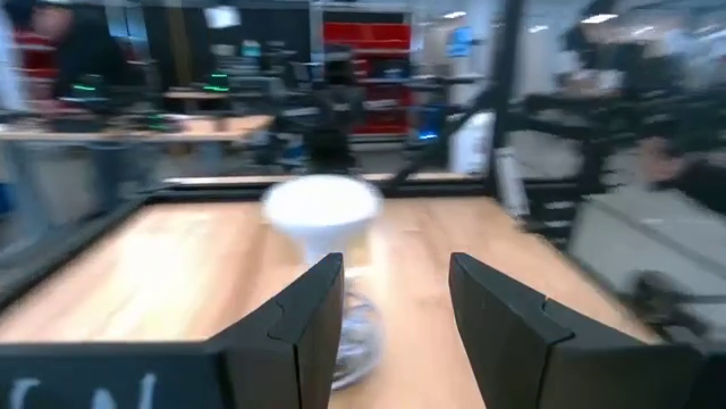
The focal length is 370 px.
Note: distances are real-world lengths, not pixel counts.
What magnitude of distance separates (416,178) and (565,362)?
816 millimetres

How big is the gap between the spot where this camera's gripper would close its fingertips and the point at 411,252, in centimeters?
46.2

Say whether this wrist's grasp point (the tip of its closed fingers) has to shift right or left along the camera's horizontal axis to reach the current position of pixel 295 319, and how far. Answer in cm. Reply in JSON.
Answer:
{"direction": "left", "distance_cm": 2.3}

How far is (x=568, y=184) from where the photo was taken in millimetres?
819

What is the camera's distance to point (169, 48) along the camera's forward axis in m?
3.81

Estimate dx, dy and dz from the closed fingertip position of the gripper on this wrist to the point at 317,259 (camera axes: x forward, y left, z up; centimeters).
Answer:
(18.0, 4.9, -2.2)

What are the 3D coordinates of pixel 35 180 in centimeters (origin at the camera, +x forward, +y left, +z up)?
(231.2, 210.2, 17.5)

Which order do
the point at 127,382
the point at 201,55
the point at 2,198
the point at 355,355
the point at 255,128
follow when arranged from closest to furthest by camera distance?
the point at 127,382 < the point at 355,355 < the point at 255,128 < the point at 2,198 < the point at 201,55

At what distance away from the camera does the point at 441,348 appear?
1.234 feet

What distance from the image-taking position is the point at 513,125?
76.3 cm

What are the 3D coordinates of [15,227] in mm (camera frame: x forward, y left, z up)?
(2563, 2472, -142)

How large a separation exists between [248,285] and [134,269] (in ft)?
0.59

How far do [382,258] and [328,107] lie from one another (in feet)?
0.79

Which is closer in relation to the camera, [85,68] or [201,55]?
[85,68]

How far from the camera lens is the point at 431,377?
34.0 centimetres

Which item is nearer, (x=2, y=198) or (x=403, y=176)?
(x=403, y=176)

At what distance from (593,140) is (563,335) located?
0.89 metres

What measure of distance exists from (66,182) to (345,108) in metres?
3.48

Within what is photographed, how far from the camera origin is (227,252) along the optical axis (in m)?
0.57

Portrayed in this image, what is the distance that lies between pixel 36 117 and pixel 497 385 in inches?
112.01

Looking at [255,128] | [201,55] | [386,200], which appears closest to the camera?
[386,200]

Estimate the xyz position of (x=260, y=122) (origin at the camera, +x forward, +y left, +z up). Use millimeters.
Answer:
(2131, 614, 496)

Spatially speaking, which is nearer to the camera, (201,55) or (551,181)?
(551,181)

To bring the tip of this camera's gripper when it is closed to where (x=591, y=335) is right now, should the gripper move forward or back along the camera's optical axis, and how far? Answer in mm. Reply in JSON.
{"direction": "back", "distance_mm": 49}

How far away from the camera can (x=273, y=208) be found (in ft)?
0.94

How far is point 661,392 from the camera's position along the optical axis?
40 mm

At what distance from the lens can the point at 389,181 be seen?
788 mm
